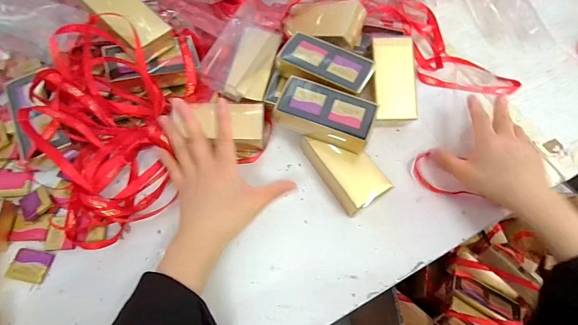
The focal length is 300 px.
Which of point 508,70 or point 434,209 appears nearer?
point 434,209

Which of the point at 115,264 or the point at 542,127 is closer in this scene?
the point at 115,264

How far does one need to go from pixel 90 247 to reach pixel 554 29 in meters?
0.773

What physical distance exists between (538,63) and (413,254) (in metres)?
0.402

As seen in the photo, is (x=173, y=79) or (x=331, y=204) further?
(x=173, y=79)

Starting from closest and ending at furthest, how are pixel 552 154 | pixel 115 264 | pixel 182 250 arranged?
pixel 182 250 → pixel 115 264 → pixel 552 154

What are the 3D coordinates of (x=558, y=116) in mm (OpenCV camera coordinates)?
(402, -68, 452)

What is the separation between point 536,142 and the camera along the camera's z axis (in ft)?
1.410

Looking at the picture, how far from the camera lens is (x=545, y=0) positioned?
21.22 inches

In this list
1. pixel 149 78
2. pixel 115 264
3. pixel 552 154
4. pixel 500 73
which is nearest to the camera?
pixel 115 264

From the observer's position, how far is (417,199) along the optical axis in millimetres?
390

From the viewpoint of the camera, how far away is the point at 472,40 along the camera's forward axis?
51.3 cm

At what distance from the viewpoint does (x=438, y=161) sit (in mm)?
400

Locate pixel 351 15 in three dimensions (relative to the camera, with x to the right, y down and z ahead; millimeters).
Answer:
(84, -198, 406)

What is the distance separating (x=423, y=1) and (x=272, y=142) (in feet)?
1.181

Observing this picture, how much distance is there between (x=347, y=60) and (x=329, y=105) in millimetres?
75

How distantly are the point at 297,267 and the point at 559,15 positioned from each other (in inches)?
24.71

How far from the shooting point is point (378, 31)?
0.475m

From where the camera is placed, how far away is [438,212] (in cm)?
38.3

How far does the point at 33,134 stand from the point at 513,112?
63.9cm

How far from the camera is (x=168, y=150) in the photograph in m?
0.364

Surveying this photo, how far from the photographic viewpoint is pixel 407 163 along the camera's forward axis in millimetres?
409

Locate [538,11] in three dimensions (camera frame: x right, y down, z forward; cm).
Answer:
(44.0, -26.6, 53.5)
